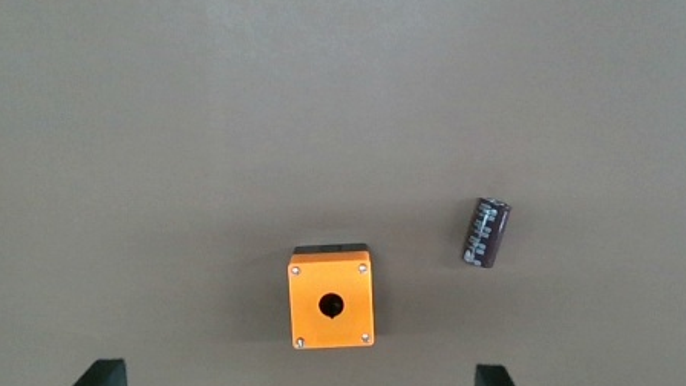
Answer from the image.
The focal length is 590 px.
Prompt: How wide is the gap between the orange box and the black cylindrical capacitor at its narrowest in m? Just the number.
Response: 0.09

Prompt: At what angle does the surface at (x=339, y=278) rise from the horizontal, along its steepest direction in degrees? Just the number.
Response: 1

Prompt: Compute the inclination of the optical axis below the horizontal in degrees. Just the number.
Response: 81

